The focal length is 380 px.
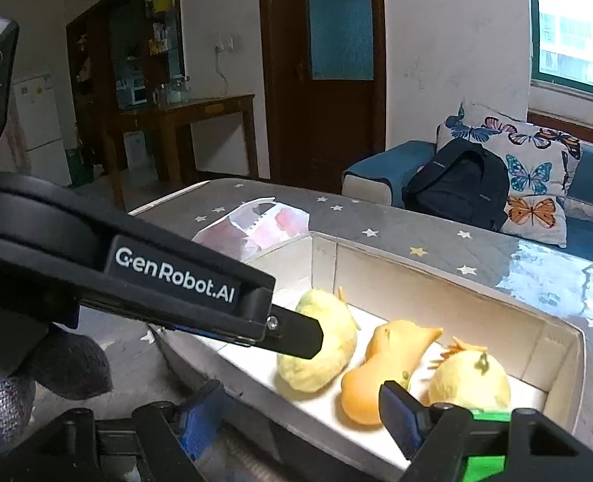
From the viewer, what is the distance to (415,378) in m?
0.285

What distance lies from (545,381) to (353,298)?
0.210 m

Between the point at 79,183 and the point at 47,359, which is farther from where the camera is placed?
the point at 79,183

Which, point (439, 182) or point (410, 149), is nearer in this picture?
point (439, 182)

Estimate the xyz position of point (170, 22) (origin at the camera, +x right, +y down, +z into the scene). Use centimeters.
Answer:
(-110.4, -199.3, 281.8)

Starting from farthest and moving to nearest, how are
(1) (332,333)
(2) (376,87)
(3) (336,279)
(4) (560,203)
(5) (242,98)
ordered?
(5) (242,98) → (2) (376,87) → (4) (560,203) → (3) (336,279) → (1) (332,333)

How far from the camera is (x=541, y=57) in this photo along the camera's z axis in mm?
1892

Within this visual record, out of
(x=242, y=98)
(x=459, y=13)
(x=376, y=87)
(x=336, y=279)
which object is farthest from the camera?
(x=242, y=98)

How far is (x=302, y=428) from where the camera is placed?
170 millimetres

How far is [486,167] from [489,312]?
3.953 ft

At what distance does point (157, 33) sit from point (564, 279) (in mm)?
3686

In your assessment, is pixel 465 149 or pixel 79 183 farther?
pixel 79 183

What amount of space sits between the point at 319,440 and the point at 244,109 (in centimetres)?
259.7

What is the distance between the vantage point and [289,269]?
0.379m

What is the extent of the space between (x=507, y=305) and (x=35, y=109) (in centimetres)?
484.2

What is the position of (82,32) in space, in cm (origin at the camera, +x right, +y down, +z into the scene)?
(-252.6, -261.7, 346.0)

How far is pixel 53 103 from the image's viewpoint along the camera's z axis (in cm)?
364.7

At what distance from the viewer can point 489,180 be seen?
128.5 cm

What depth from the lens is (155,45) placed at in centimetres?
303.2

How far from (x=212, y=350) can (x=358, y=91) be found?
2348 mm

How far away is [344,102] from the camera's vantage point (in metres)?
2.366

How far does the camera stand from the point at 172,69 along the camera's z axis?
119.70 inches

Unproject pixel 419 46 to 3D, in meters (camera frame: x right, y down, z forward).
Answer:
(0.663, -1.096, 1.802)
